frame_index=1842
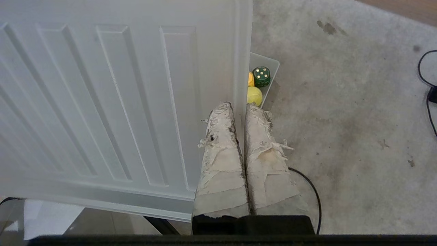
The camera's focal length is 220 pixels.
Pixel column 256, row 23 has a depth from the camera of 77.1 cm.
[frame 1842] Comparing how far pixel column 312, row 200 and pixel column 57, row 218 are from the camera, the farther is pixel column 312, row 200.
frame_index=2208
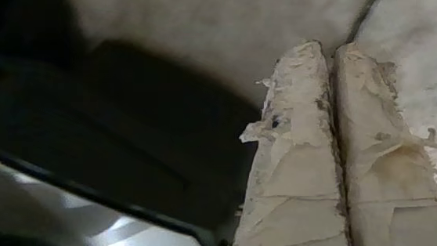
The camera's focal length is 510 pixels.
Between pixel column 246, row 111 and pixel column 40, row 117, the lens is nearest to pixel column 40, row 117.
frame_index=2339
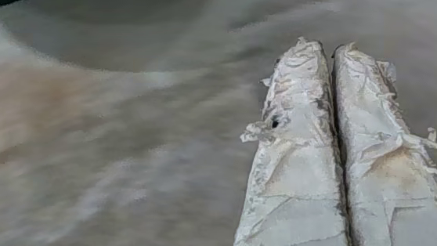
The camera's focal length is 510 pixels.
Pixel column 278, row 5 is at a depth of 109.5 cm.
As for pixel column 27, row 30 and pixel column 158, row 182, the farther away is pixel column 27, row 30.
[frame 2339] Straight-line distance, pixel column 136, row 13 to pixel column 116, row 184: 44.8 cm.
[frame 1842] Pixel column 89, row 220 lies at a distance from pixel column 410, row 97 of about 89.0 cm.
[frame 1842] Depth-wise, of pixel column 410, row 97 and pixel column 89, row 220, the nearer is pixel column 89, row 220.
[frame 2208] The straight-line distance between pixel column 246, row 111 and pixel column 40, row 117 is 23.3 cm.
